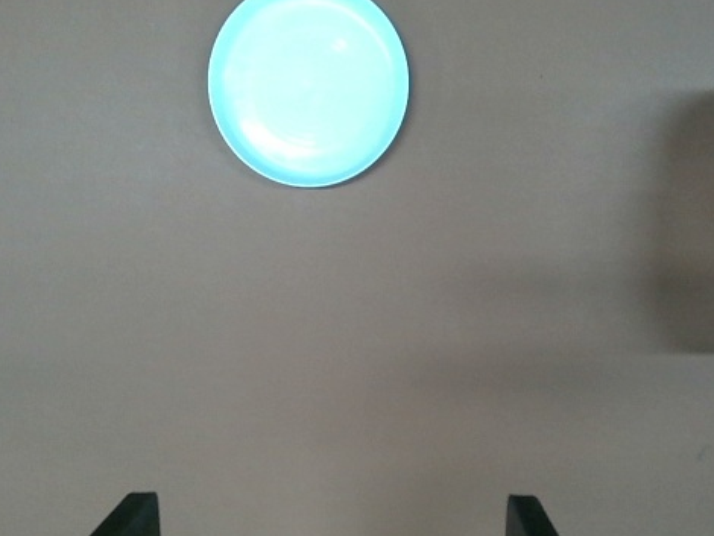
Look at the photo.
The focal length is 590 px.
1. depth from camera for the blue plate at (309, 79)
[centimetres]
56.6 cm
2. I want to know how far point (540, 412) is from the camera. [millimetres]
597 mm
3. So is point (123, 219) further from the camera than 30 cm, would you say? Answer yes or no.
yes
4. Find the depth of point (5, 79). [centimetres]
58.2 cm
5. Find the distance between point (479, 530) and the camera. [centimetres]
61.3 cm
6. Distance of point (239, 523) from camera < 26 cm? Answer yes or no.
no
